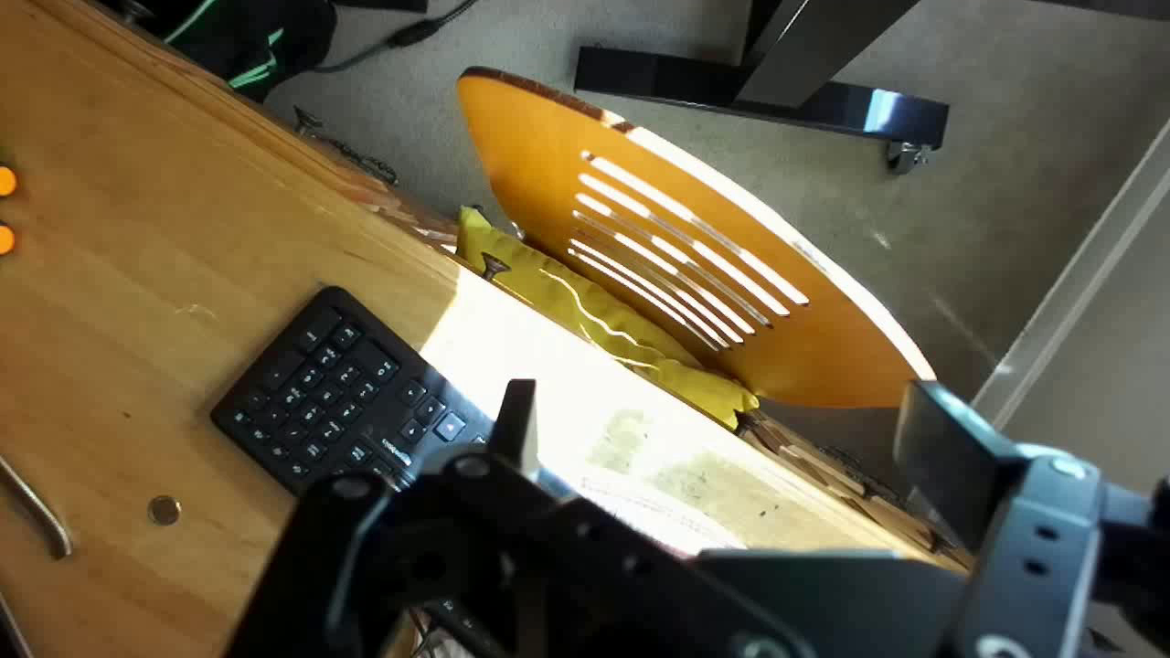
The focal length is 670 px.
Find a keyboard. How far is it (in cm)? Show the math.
Location: (339, 405)
Endpoints: (289, 490), (415, 351)
Span in the image = √((415 - 289)² + (490 - 351)²) = 188 px
True span ≈ 13.8 cm
Distance = focal length × true span / span in the image = 670 × 13.8 / 188 = 49.2 cm
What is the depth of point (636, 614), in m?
0.076
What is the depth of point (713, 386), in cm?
76.9
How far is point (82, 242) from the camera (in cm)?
52.7
